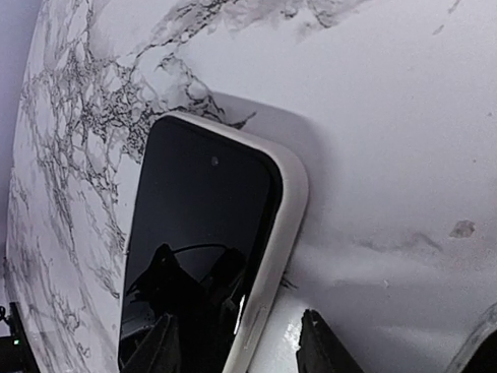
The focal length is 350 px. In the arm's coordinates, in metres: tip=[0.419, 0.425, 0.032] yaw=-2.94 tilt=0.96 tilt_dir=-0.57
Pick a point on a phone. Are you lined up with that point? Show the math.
Phone: at (222, 197)
Going straight down, the gripper lands at: (258, 325)
Offset right in the picture ~ -0.010 m
Offset up in the picture ~ 0.040 m
Picture right, in the arm's axes = (cos(yaw), sin(yaw)) = (cos(-2.94), sin(-2.94)) = (-0.980, -0.200)
Picture up, in the arm's axes = (-sin(yaw), cos(yaw)) = (0.200, -0.980)
Move = offset right * picture right + offset up * picture up = -0.010 * (-0.980, -0.200) + 0.040 * (0.200, -0.980) = (0.018, -0.037) m
Goal = tip + move = (0.419, 0.425) + (0.018, -0.037) = (0.437, 0.388) m
Length of the move = sqrt(0.018**2 + (-0.037)**2) = 0.041 m
Lined up (within 0.02 m)? 0.041 >= 0.02, so no
